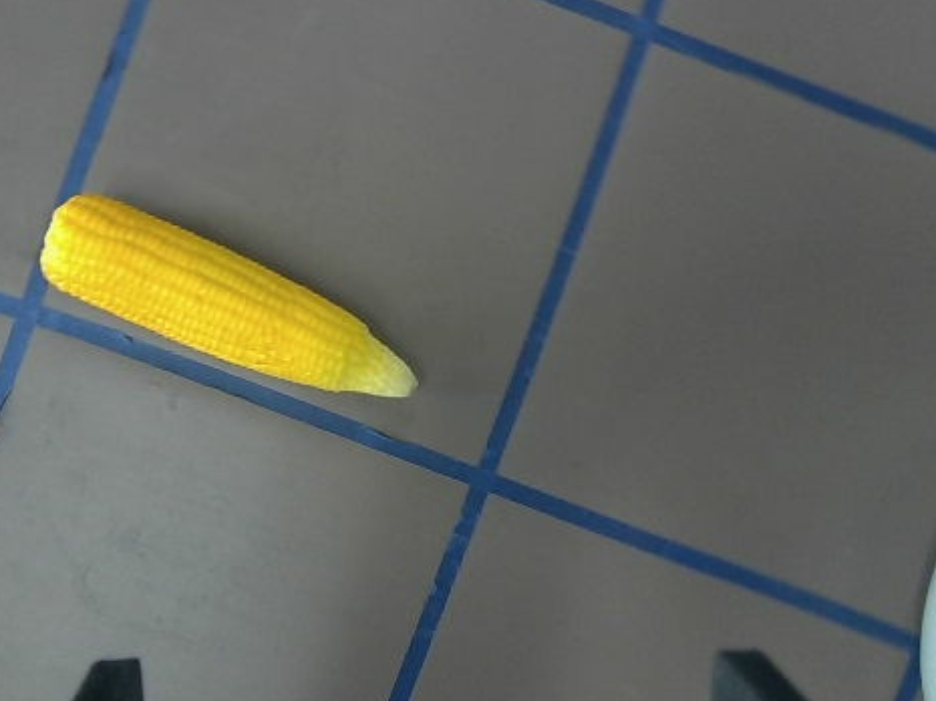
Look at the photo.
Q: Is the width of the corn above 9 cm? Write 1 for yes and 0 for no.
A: 0
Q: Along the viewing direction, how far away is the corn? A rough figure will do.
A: 42 cm
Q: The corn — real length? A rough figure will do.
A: 18 cm
